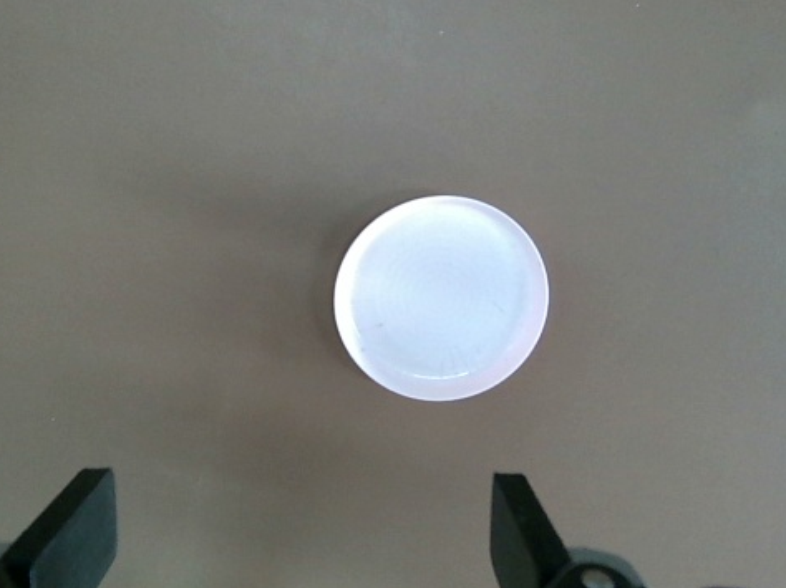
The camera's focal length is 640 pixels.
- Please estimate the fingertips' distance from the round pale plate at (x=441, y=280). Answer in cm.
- roughly 41 centimeters
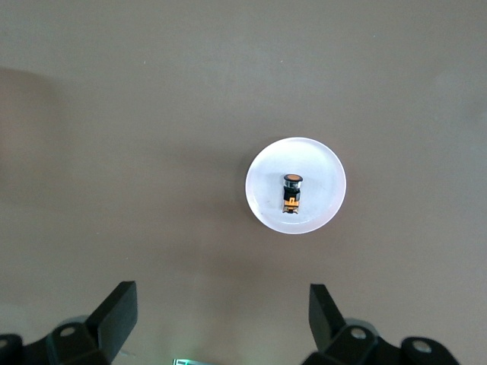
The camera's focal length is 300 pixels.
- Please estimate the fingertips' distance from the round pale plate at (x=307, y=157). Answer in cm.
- roughly 41 centimeters
